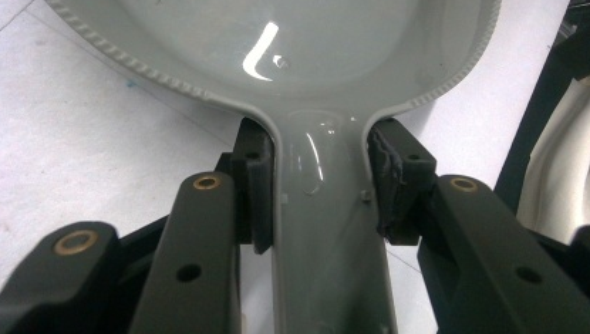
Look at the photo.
Prompt: In this picture, how far from the camera is the point at (546, 40)?
Response: ~0.175 m.

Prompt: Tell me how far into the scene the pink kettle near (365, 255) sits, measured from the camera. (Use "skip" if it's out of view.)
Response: skip

